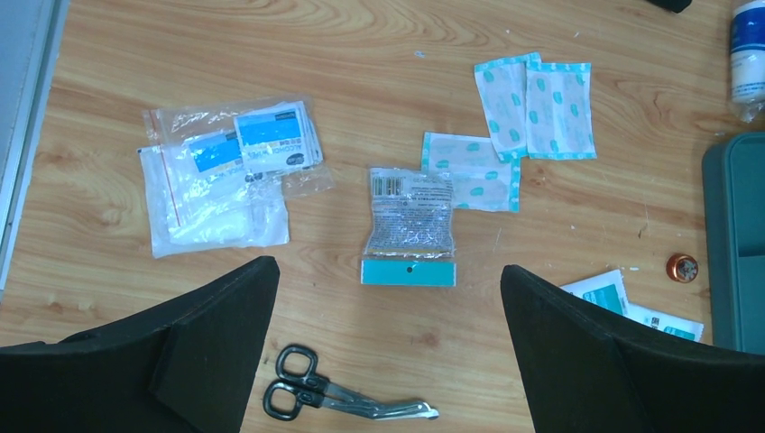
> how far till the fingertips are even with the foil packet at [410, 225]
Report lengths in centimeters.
About 12.0 cm
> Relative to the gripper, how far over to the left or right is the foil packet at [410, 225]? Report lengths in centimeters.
1.5 cm to the right
